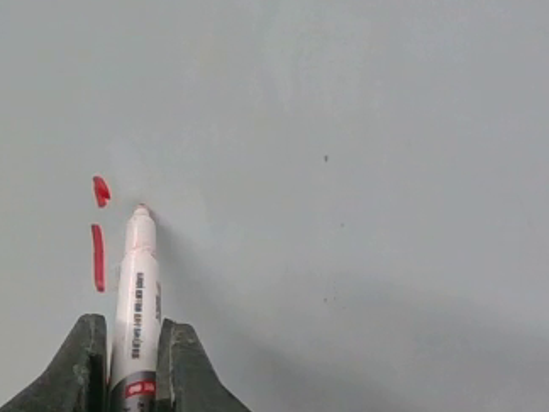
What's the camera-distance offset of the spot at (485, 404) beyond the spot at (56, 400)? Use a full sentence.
Measured from the camera, the spot at (485, 404) sits behind the spot at (56, 400) by 14.8 cm.

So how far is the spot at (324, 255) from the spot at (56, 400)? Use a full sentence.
A straight line from the spot at (324, 255) to the spot at (56, 400) would be 12.6 cm long.

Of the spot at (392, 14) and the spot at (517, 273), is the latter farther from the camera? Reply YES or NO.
YES.

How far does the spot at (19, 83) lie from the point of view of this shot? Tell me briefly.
The spot at (19, 83) is at a depth of 18.3 cm.

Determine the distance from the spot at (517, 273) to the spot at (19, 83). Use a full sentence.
The straight-line distance between the spot at (517, 273) and the spot at (19, 83) is 15.4 cm.

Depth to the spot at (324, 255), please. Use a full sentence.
The range from the camera to the spot at (324, 255) is 21.6 cm.

